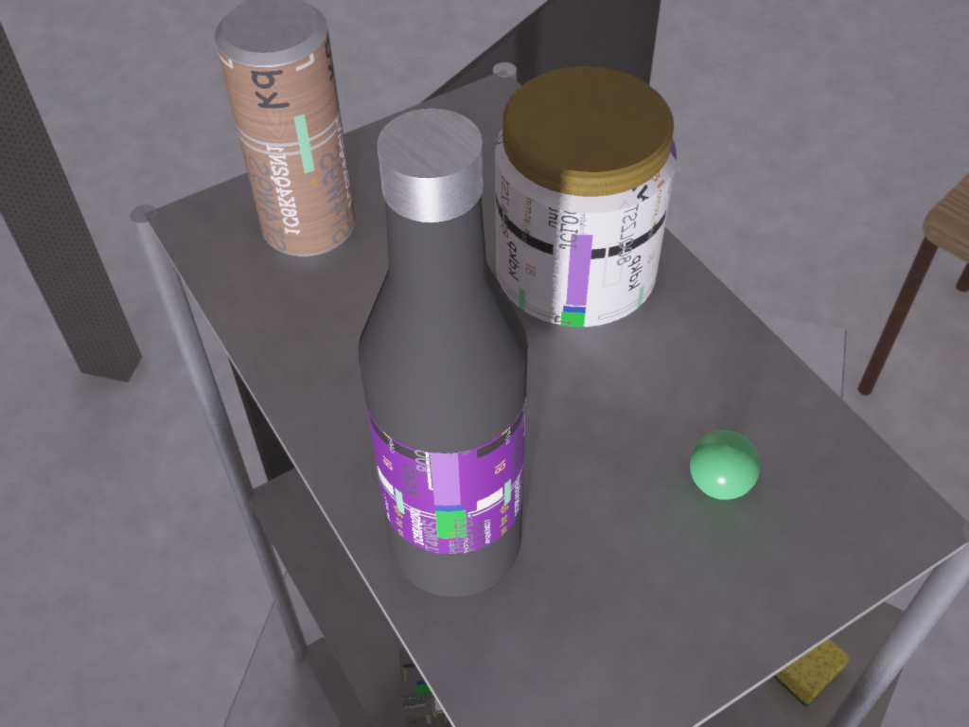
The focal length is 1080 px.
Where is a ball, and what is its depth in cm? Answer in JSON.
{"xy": [725, 465], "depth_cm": 47.8}
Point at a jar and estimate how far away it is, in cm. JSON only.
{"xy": [582, 194], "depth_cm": 48.9}
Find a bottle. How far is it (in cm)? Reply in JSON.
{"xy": [444, 366], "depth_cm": 35.3}
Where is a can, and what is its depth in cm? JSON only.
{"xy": [289, 122], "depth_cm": 52.1}
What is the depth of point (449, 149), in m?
0.306
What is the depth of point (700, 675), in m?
0.449
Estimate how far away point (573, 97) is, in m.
0.513
